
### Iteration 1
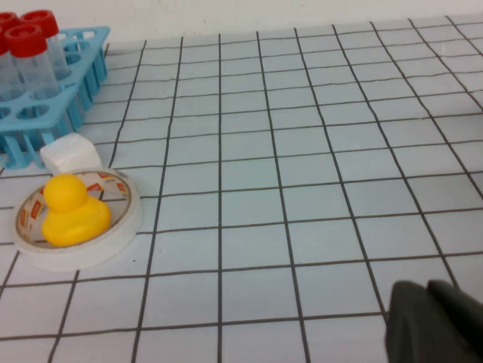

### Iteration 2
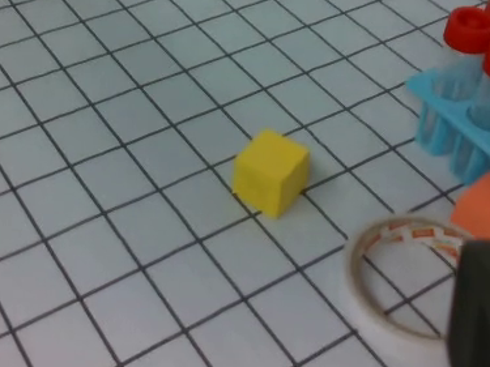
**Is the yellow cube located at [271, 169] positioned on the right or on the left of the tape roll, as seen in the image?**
Left

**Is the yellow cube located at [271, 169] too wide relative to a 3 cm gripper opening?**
Yes

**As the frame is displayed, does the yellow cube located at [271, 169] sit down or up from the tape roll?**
Up

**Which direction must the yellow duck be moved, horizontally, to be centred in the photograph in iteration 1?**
Right

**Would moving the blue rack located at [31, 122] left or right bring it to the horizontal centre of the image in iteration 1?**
Right

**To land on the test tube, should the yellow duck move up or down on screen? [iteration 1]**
Up

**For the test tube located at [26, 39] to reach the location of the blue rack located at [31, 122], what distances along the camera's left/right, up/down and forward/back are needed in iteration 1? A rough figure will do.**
0 cm right, 6 cm down, 0 cm forward

